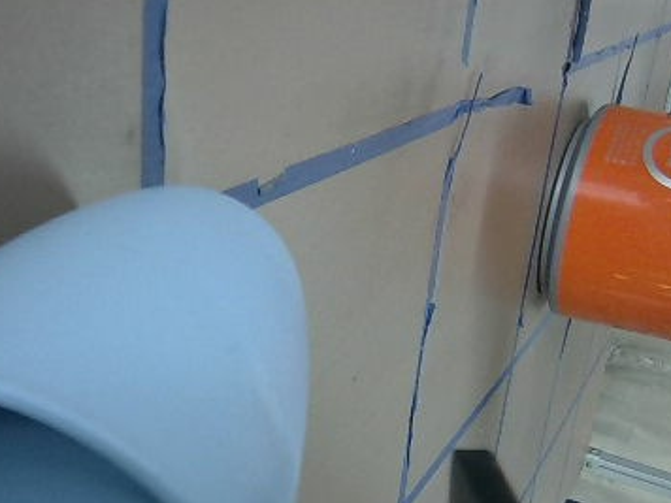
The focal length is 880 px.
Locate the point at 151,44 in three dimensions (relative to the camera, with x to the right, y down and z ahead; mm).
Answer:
(-45, -50, 213)

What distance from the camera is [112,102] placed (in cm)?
20.5

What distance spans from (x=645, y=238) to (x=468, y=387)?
18.4 cm

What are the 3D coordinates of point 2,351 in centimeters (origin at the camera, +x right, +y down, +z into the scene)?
(-4.3, 1.3, 11.1)

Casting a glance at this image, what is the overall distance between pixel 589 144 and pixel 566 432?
0.566m

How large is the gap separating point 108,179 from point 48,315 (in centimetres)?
9.4

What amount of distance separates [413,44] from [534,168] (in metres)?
0.275

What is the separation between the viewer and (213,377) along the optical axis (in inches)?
5.24

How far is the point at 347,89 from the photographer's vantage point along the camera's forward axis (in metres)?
0.318

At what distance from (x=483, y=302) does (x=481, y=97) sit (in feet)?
0.522

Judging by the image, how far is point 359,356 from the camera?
394 mm

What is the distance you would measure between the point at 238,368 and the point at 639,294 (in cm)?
60.2

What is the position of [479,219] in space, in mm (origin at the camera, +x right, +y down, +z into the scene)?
(84, -19, 523)

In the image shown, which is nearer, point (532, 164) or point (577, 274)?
point (532, 164)

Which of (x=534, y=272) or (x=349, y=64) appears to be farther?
(x=534, y=272)

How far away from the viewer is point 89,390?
11.3cm

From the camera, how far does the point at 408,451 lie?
0.503 m

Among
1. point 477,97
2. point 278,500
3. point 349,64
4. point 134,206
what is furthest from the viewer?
point 477,97

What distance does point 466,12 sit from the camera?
0.415m

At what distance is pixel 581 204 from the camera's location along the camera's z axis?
26.79 inches

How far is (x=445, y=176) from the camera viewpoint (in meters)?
0.443

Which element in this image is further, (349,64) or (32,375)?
(349,64)

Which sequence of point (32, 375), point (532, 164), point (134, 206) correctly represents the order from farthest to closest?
point (532, 164) > point (134, 206) > point (32, 375)
